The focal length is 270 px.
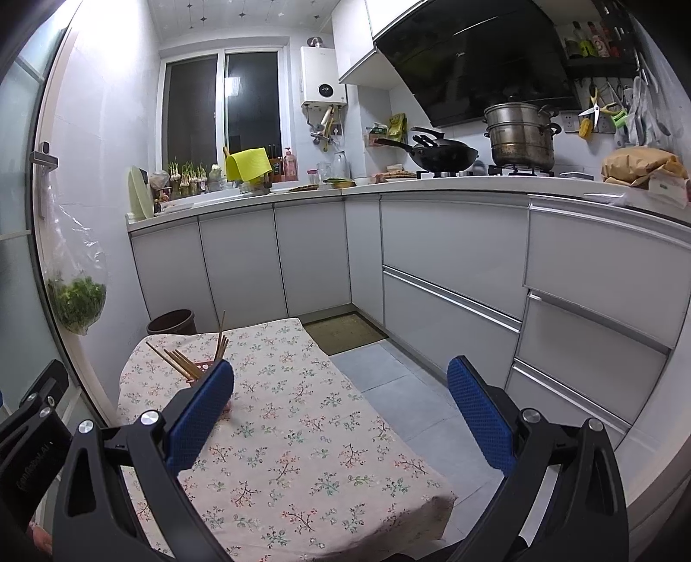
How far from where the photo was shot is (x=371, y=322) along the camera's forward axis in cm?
146.9

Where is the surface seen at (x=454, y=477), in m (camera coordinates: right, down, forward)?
(0.330, 0.553, 0.577)

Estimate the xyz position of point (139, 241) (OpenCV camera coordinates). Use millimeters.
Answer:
(-1032, -238, 1060)

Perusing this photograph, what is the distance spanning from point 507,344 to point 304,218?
3.739 feet

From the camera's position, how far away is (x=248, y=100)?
5.337ft

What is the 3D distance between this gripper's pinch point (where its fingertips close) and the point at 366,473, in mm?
360

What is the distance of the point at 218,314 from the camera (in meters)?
1.341

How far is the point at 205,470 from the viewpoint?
35.5cm

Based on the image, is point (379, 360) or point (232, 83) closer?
point (379, 360)

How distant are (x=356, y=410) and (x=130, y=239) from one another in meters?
1.327

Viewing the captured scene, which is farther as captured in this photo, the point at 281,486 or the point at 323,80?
the point at 323,80

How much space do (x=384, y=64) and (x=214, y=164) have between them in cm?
135.4

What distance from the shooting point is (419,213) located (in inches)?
35.27

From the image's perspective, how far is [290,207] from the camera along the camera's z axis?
4.412 feet

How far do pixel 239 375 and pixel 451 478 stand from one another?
2.224 ft

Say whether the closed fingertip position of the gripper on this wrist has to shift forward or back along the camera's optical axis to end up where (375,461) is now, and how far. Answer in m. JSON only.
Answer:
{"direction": "forward", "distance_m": 0.254}

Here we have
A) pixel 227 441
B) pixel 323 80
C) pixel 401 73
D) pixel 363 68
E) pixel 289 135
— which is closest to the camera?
pixel 227 441

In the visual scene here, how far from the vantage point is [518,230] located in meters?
0.540

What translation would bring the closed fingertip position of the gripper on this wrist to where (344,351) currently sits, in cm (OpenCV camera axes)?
(1.7, 28.0, 116.8)

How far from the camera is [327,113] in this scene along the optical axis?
65.71 inches

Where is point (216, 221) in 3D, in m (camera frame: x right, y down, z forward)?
(-0.629, -0.334, 1.210)

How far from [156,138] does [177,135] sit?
17.9cm

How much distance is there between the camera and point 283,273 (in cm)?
142.9

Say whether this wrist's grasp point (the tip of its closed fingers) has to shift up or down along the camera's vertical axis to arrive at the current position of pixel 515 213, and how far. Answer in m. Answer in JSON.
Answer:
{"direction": "up", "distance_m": 0.218}

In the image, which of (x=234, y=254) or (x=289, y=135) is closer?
(x=234, y=254)

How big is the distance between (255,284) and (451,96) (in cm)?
143.3

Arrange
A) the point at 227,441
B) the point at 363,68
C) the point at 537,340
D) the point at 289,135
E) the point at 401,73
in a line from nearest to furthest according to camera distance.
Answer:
the point at 227,441 → the point at 537,340 → the point at 401,73 → the point at 363,68 → the point at 289,135
